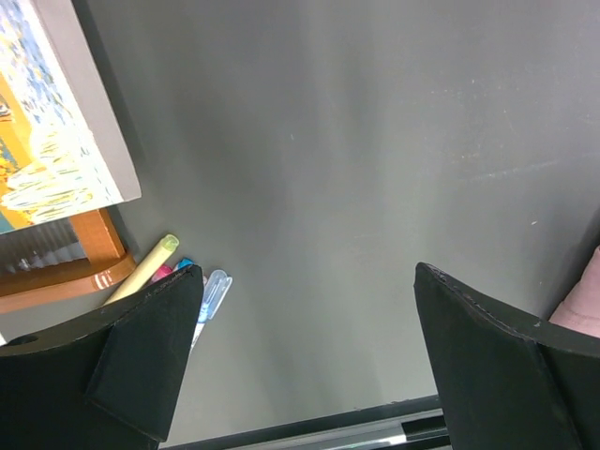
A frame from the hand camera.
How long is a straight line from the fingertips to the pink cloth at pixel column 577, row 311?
Roughly 239 mm
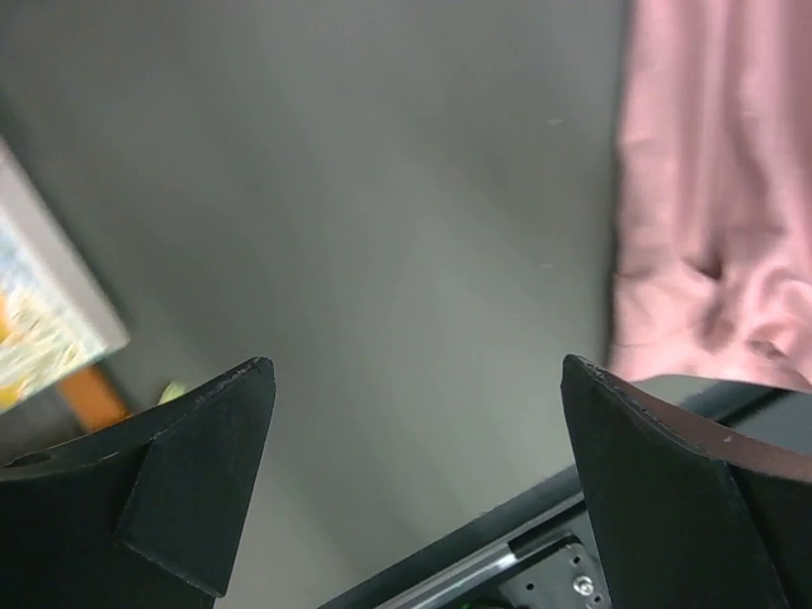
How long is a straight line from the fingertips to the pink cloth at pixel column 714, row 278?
Roughly 268 mm
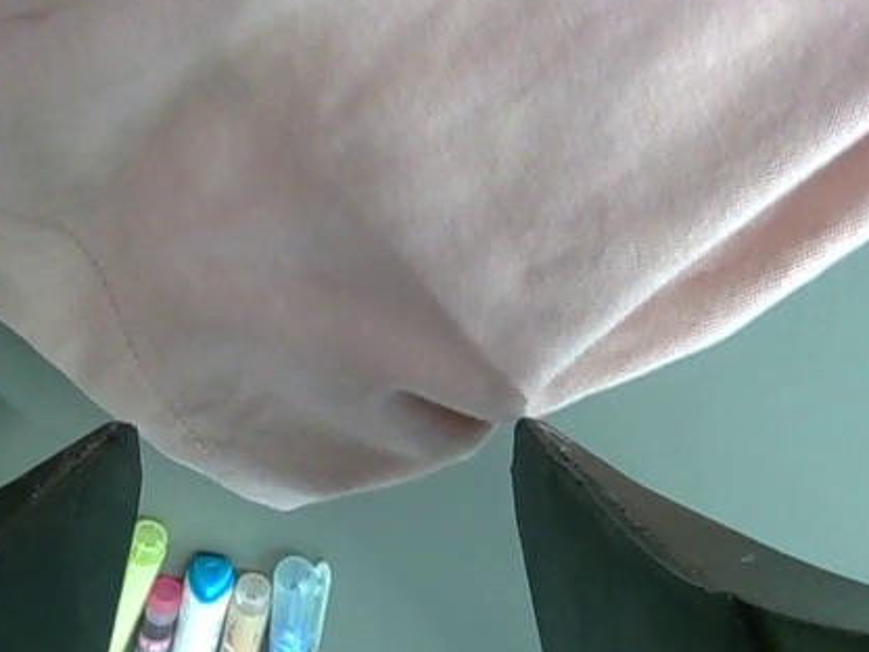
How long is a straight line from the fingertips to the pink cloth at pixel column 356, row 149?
Roughly 54 mm
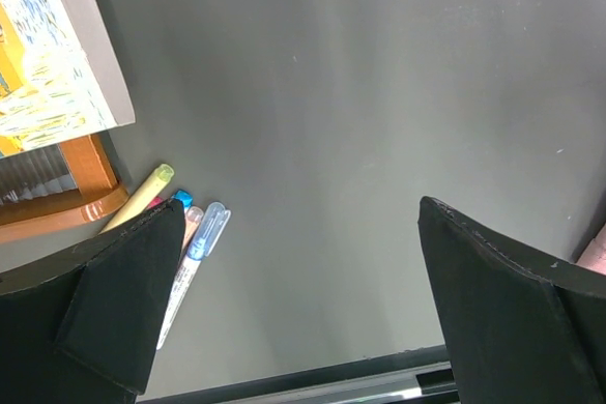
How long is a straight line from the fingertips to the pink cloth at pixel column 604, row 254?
Roughly 244 mm
